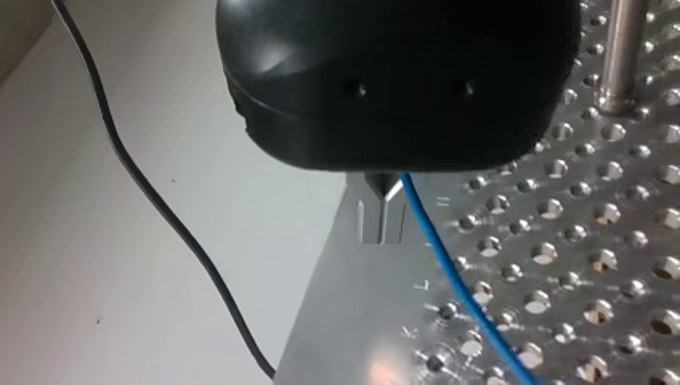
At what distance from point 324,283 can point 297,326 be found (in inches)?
0.86

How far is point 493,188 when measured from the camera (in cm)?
21.2

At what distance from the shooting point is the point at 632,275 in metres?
0.17

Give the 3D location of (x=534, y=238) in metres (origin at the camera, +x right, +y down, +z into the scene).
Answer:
(0.075, 0.012, 0.194)

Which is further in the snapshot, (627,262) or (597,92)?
(597,92)

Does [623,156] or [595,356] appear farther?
[623,156]

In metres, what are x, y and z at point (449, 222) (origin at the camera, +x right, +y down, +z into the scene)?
(0.045, 0.006, 0.210)

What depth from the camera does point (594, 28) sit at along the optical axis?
240mm

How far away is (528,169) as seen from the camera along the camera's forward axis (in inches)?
8.31

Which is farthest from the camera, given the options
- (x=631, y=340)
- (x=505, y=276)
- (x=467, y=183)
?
(x=467, y=183)

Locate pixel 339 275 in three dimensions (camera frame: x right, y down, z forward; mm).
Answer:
(-3, 30, 214)

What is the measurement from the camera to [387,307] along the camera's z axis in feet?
0.65

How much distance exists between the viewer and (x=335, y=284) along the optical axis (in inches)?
8.35

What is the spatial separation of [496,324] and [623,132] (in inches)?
3.93

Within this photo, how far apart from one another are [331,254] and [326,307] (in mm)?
25

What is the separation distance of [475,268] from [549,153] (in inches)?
2.46

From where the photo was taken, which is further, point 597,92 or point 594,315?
point 597,92

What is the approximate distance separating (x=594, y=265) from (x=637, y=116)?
0.241ft

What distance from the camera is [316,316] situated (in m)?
0.21

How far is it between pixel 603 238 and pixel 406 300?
78 mm

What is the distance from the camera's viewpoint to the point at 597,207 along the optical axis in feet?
0.63

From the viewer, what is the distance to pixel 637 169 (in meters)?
0.20

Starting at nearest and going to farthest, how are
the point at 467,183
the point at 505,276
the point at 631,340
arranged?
the point at 631,340 → the point at 505,276 → the point at 467,183
